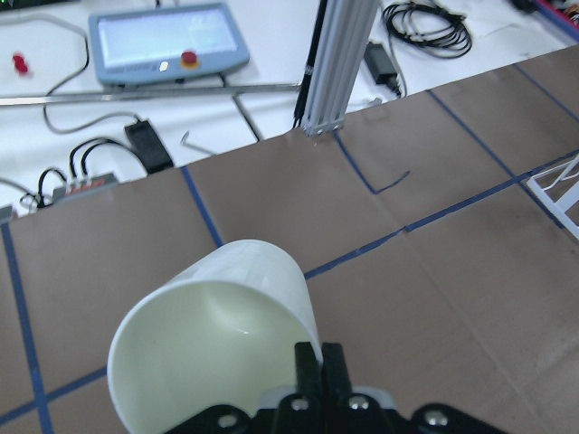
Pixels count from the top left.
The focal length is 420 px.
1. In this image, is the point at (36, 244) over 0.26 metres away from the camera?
Yep
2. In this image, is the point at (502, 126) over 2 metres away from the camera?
Nope
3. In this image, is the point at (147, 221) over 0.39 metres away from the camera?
Yep
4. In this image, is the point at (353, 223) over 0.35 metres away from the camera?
Yep
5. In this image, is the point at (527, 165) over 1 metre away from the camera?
Nope
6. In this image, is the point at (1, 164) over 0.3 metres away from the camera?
Yep
